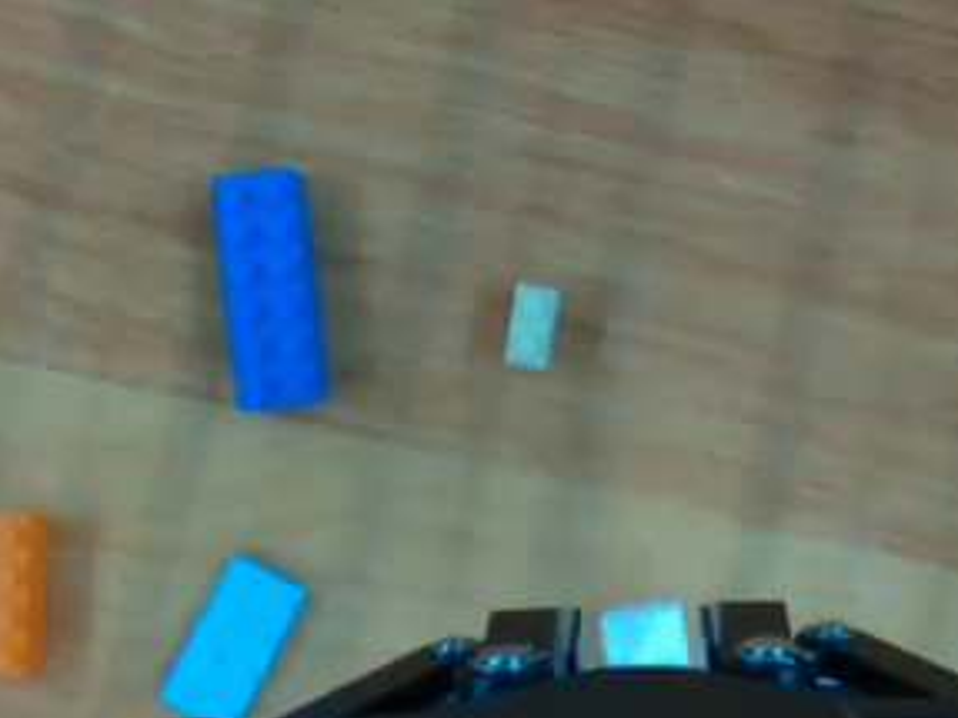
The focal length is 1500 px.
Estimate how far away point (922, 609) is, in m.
0.308
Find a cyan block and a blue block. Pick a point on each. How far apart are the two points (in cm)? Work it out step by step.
Cyan block: at (238, 632), depth ≈ 30.5 cm
Blue block: at (265, 285), depth ≈ 30.5 cm
Offset in the image plane ≈ 7.0 cm
Depth offset = 30.5 - 30.5 = 0.0 cm
Total distance = √(offset in the image plane² + depth offset²) = √(7.0² + 0.0²) = 7.0 cm
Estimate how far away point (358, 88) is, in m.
0.317
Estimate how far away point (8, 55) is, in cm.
31.9
